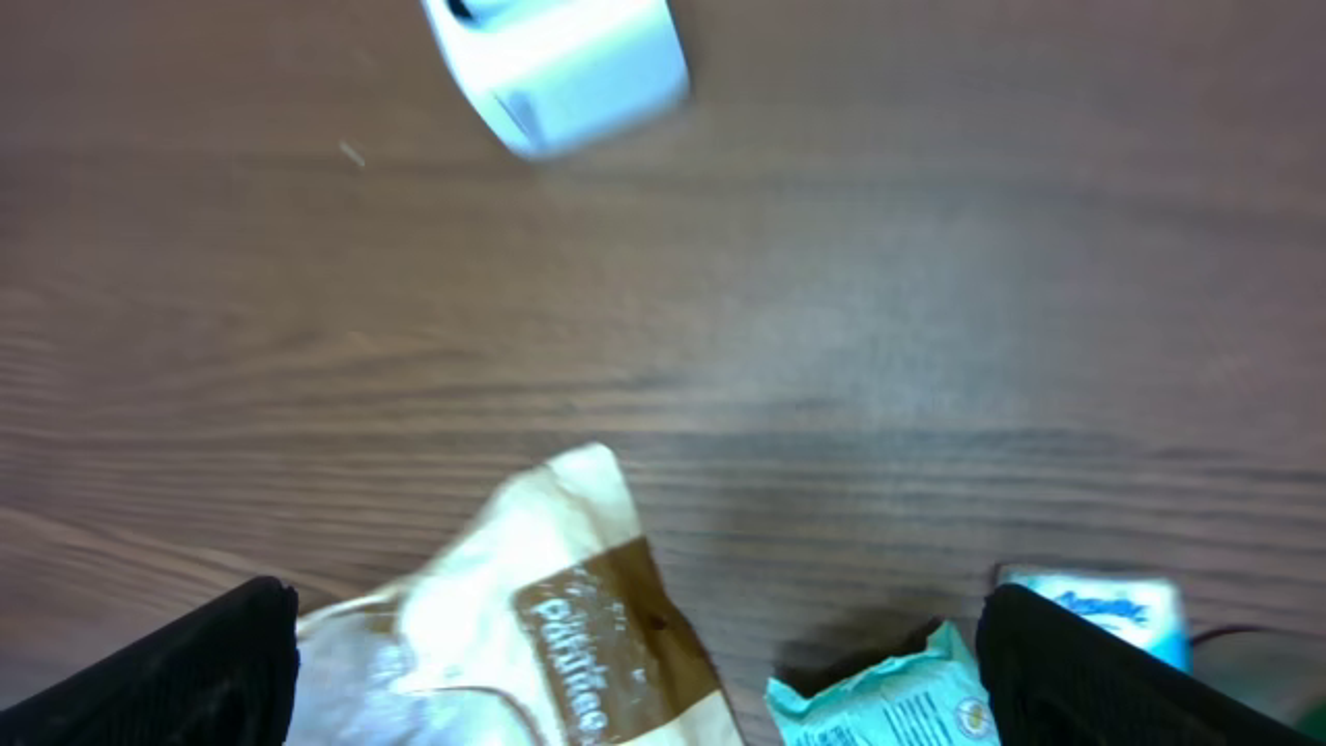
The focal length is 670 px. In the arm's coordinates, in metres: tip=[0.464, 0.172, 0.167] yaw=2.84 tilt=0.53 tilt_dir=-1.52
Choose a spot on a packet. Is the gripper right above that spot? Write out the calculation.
Packet: at (523, 645)
Spot straight below the gripper: (748, 487)
Offset right in the picture ≈ -0.088 m
Offset up in the picture ≈ -0.064 m
Picture right, in the arm's axes = (cos(yaw), sin(yaw)) = (cos(2.84), sin(2.84)) = (-0.955, 0.297)
Picture up, in the arm's axes = (-sin(yaw), cos(yaw)) = (-0.297, -0.955)
Move = offset right × picture right + offset up × picture up = -0.088 × (-0.955, 0.297) + (-0.064) × (-0.297, -0.955) = (0.103, 0.035) m
Target = tip + move = (0.464, 0.172) + (0.103, 0.035) = (0.567, 0.207) m
Distance to move = √(0.103² + 0.035²) = 0.109 m
Lined up (within 0.02 m)? 0.109 ≥ 0.02, so no
